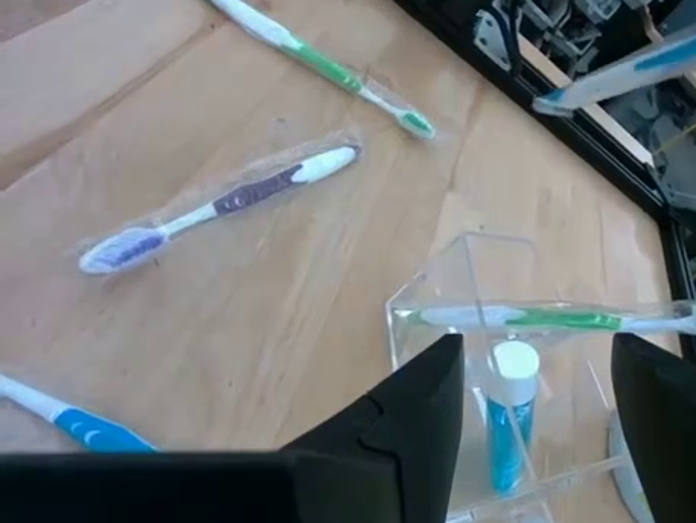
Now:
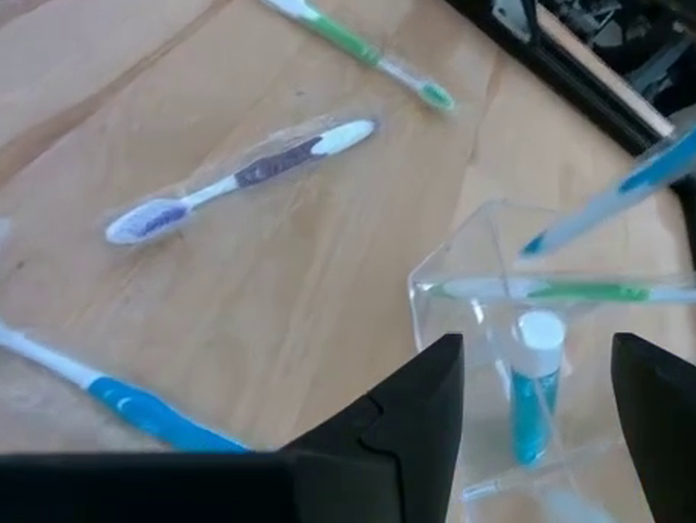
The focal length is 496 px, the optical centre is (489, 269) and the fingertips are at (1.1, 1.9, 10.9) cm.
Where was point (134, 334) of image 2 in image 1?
[105, 364]
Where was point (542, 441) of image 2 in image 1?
[518, 470]
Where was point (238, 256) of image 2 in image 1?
[214, 285]
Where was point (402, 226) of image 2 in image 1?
[381, 253]
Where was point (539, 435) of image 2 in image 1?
[515, 464]
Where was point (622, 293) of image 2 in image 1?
[596, 321]
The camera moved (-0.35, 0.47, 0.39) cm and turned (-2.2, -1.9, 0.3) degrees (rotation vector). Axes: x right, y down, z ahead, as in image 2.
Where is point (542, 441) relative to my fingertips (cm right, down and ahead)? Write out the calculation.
Same point in image 1: (518, 470)
Lens distortion: small
Without the rotation = (518, 470) rotated by (2.2, 1.9, -0.3) degrees = (535, 448)
Disparity in x = 535 - 542 = -7 px, too small to triangulate
Estimated depth ~ 25.4 cm
Right of the camera = (x - centre x) * depth / focal length = (542 - 489) * 25.4 / 496 = 2.7 cm
Down from the camera = (y - centre y) * depth / focal length = (441 - 269) * 25.4 / 496 = 8.8 cm
Offset = (right, down, depth) - fingertips = (2.7, 8.8, 25.4) - (1.1, 1.9, 10.9) = (1.6, 6.9, 14.5) cm
Is that point where the fingertips would close? no
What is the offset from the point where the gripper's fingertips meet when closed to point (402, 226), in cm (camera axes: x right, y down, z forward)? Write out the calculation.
Same point in image 1: (381, 253)
Lens distortion: small
Without the rotation = (381, 253) rotated by (2.2, 1.9, -0.3) degrees = (398, 235)
Disparity in y = 235 - 226 = 9 px, too small to triangulate
Estimated depth ~ 30.3 cm
Right of the camera = (x - centre x) * depth / focal length = (402 - 489) * 30.3 / 496 = -5.3 cm
Down from the camera = (y - centre y) * depth / focal length = (226 - 269) * 30.3 / 496 = -2.6 cm
Offset = (right, down, depth) - fingertips = (-5.3, -2.6, 30.3) - (1.1, 1.9, 10.9) = (-6.4, -4.5, 19.4) cm
Is that point where the fingertips would close? no
